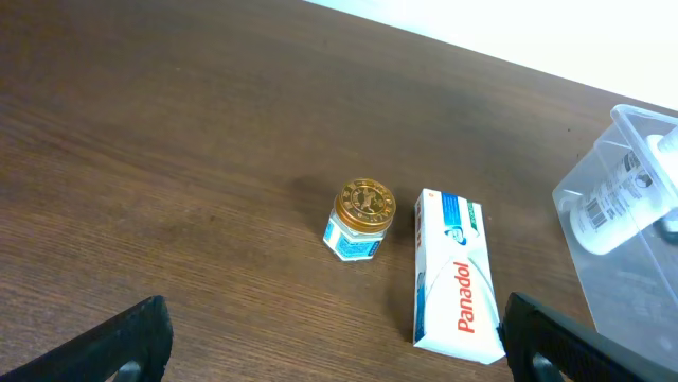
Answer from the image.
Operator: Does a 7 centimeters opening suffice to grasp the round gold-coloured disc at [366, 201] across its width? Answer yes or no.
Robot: Yes
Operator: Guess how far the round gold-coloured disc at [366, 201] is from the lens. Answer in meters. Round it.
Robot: 0.22 meters
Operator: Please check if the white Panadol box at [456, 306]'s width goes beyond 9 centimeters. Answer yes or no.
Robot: No
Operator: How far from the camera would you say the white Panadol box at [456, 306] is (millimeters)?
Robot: 216 millimeters
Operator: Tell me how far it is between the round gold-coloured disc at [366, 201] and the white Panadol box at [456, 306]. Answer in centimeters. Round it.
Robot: 9 centimeters
